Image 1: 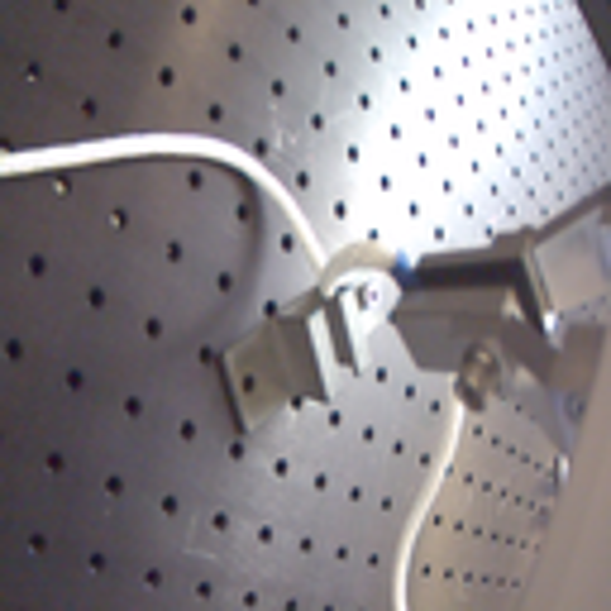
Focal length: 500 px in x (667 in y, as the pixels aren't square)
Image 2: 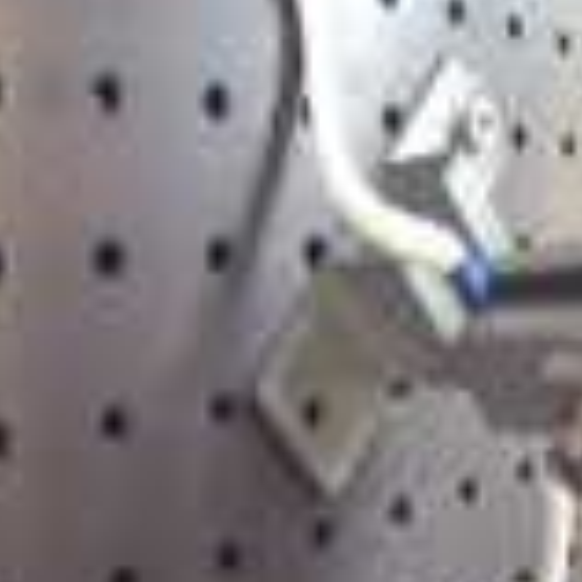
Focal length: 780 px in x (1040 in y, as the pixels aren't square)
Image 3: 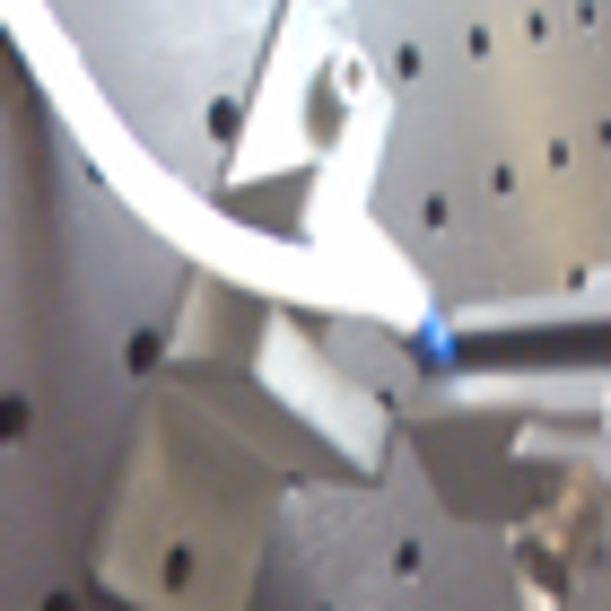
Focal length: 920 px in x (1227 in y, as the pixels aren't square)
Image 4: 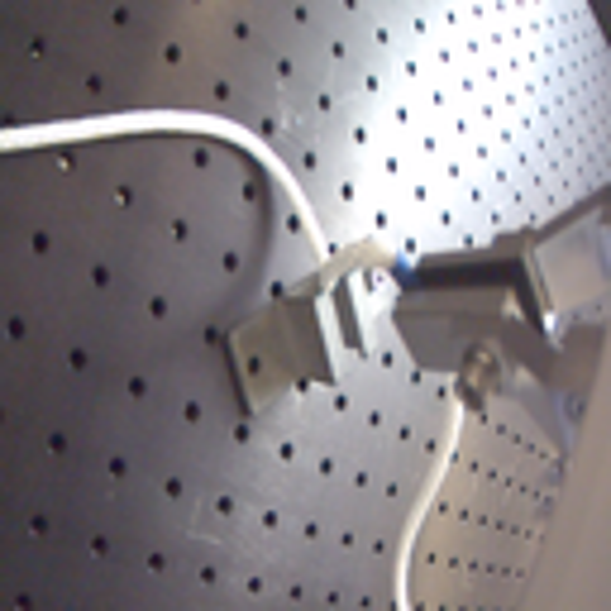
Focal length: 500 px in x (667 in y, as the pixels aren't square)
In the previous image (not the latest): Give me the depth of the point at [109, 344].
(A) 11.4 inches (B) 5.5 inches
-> (B)
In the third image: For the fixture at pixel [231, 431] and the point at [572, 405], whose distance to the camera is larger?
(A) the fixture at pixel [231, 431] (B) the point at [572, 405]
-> (A)
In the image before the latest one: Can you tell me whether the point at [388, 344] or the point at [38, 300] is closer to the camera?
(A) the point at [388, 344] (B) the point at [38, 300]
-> (B)
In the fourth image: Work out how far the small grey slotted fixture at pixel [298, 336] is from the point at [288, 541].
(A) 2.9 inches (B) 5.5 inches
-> (A)
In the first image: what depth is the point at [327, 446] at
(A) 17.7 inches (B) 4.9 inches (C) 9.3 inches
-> (C)
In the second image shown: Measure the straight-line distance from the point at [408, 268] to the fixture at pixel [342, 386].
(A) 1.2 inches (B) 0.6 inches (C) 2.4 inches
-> (A)
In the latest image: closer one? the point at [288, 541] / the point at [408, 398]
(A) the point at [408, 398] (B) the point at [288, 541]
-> (B)
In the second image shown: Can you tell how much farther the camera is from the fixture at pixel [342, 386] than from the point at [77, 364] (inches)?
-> 1.2 inches
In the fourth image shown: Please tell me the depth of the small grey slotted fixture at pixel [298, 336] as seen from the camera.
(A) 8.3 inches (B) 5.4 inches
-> (A)
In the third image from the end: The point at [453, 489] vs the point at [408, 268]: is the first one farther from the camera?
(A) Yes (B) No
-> (A)
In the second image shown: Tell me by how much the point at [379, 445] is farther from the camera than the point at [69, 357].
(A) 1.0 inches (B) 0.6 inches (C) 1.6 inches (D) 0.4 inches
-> (C)
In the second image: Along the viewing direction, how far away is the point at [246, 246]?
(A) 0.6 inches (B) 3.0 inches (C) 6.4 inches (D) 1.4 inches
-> (C)
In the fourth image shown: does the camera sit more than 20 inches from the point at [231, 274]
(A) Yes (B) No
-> (B)
